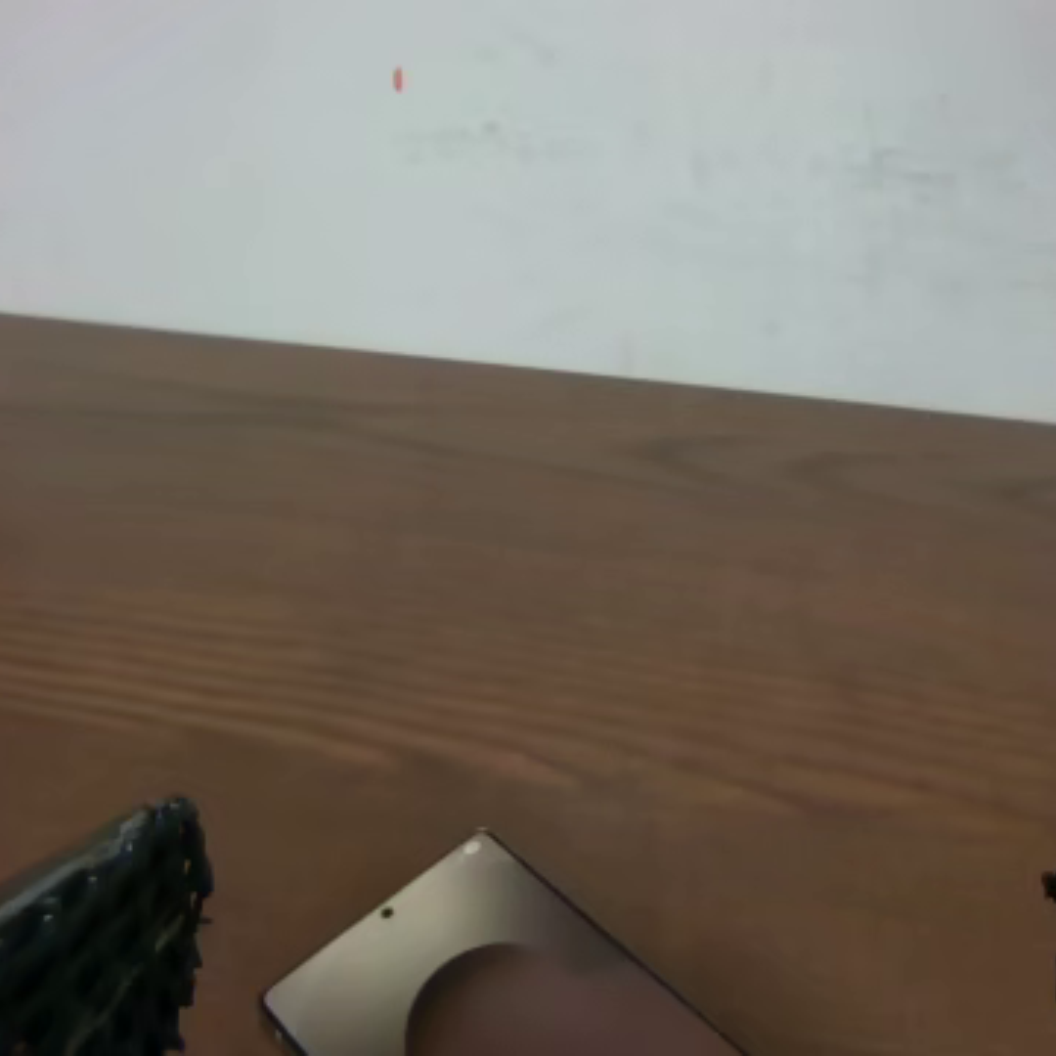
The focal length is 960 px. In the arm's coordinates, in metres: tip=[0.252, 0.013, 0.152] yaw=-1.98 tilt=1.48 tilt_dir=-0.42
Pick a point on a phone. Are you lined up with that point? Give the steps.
Phone: at (476, 972)
Going straight down, the gripper lands: below the image
Gap right in the image ≈ -0.033 m
Gap up in the image ≈ 0.089 m
Image right, in the arm's axes = (cos(yaw), sin(yaw)) = (cos(-1.98), sin(-1.98)) = (-0.398, -0.917)
Image up, in the arm's axes = (-sin(yaw), cos(yaw)) = (0.917, -0.398)
Move = gap right * image right + gap up * image up = -0.033 * (-0.398, -0.917) + 0.089 * (0.917, -0.398) = (0.095, -0.005) m
Goal = tip + move = (0.252, 0.013) + (0.095, -0.005) = (0.347, 0.008) m
Distance to move = sqrt(0.095^2 + (-0.005)^2) = 0.095 m
Lined up (within 0.02 m)? 0.095 >= 0.02, so no
